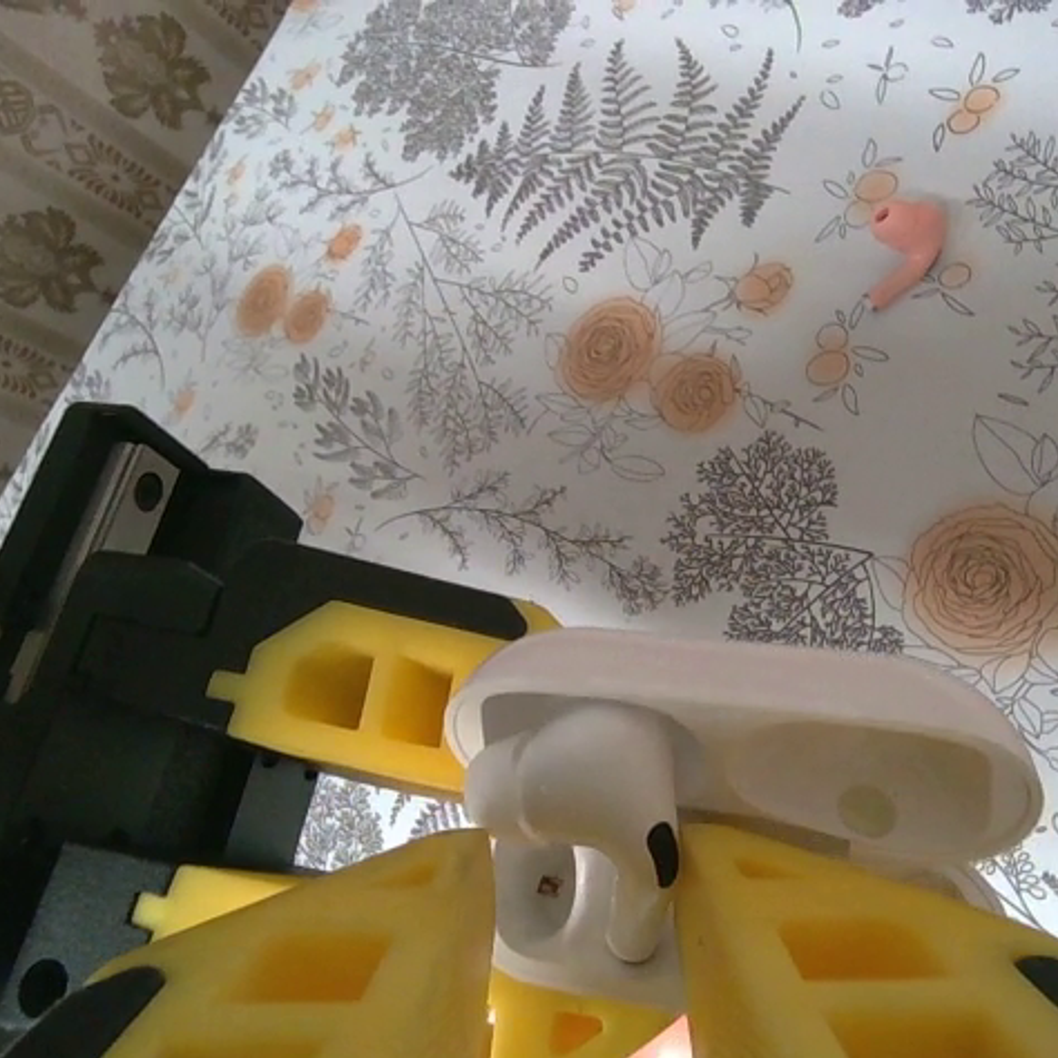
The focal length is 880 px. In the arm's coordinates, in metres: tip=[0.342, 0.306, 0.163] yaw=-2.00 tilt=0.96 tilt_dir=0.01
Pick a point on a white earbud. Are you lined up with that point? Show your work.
White earbud: at (590, 780)
Going straight down, the gripper lands at: (584, 867)
Gap right in the image ≈ 0.007 m
Gap up in the image ≈ 0.007 m
Image right, in the arm's axes = (cos(yaw), sin(yaw)) = (cos(-2.00), sin(-2.00)) = (-0.416, -0.909)
Image up, in the arm's axes = (-sin(yaw), cos(yaw)) = (0.909, -0.416)
Move = gap right * image right + gap up * image up = 0.007 * (-0.416, -0.909) + 0.007 * (0.909, -0.416) = (0.003, -0.009) m
Goal = tip + move = (0.342, 0.306) + (0.003, -0.009) = (0.345, 0.297) m
Distance to move = sqrt(0.003^2 + (-0.009)^2) = 0.009 m
Lined up (within 0.02 m)? 0.009 < 0.02, so yes
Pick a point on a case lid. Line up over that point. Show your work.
Case lid: at (876, 753)
Going straight down, the gripper lands at: (584, 867)
Gap right in the image ≈ 0.031 m
Gap up in the image ≈ 0.010 m
Image right, in the arm's axes = (cos(yaw), sin(yaw)) = (cos(-2.00), sin(-2.00)) = (-0.416, -0.909)
Image up, in the arm's axes = (-sin(yaw), cos(yaw)) = (0.909, -0.416)
Move = gap right * image right + gap up * image up = 0.031 * (-0.416, -0.909) + 0.010 * (0.909, -0.416) = (-0.004, -0.032) m
Goal = tip + move = (0.342, 0.306) + (-0.004, -0.032) = (0.338, 0.274) m
Distance to move = sqrt((-0.004)^2 + (-0.032)^2) = 0.032 m
Lined up already (within 0.02 m)? 0.032 >= 0.02, so no
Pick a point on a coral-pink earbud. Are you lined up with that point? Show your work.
Coral-pink earbud: at (911, 228)
Going straight down, the gripper lands at: (584, 867)
Gap right in the image ≈ 0.035 m
Gap up in the image ≈ 0.167 m
Image right, in the arm's axes = (cos(yaw), sin(yaw)) = (cos(-2.00), sin(-2.00)) = (-0.416, -0.909)
Image up, in the arm's axes = (-sin(yaw), cos(yaw)) = (0.909, -0.416)
Move = gap right * image right + gap up * image up = 0.035 * (-0.416, -0.909) + 0.167 * (0.909, -0.416) = (0.137, -0.101) m
Goal = tip + move = (0.342, 0.306) + (0.137, -0.101) = (0.479, 0.205) m
Distance to move = sqrt(0.137^2 + (-0.101)^2) = 0.170 m
Lined up (within 0.02 m)? 0.170 >= 0.02, so no
